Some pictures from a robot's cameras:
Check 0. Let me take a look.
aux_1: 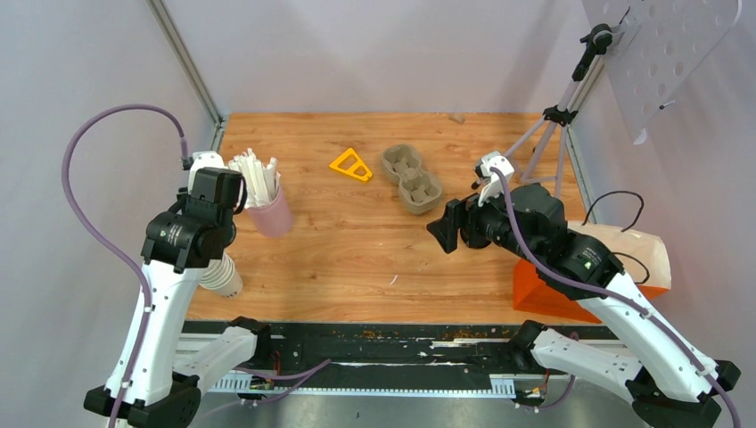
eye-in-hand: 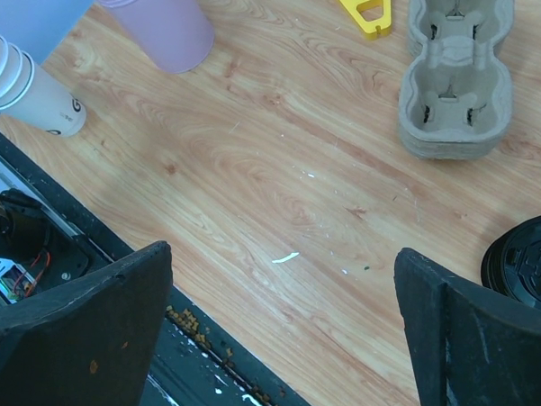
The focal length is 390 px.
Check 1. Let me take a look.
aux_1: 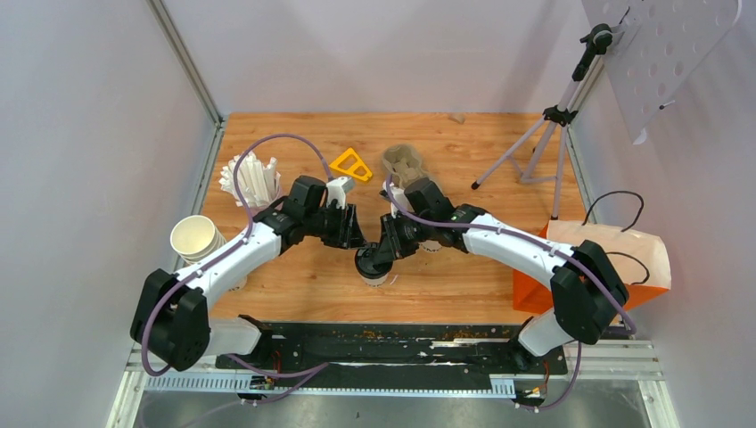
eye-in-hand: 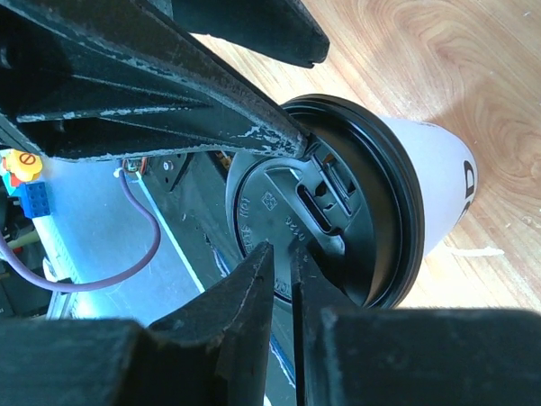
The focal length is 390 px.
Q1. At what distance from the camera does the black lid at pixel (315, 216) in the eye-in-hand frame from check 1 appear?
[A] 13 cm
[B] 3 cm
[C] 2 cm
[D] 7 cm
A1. [A]

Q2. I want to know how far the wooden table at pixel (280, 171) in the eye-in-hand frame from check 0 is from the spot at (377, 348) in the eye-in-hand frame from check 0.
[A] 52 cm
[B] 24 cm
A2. [B]

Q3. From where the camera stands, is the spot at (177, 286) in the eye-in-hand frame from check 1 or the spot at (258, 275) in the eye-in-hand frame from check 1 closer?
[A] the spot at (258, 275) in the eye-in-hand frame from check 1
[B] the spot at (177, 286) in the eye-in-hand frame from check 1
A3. [A]

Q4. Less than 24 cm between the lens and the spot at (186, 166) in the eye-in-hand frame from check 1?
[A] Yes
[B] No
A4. [B]

